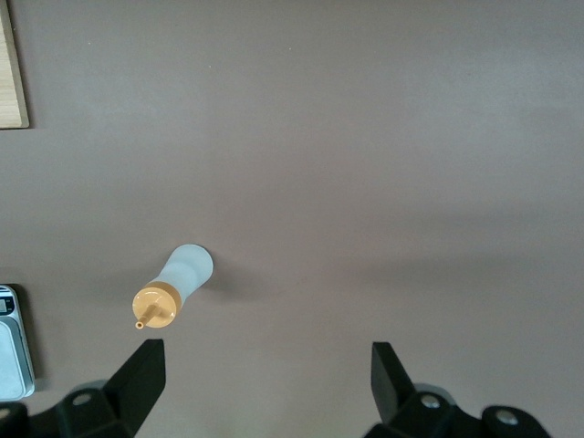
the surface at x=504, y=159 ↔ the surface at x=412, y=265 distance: 21 centimeters
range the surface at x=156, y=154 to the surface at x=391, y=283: 42 centimeters
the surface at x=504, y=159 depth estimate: 53 centimeters
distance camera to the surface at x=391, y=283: 58 centimeters
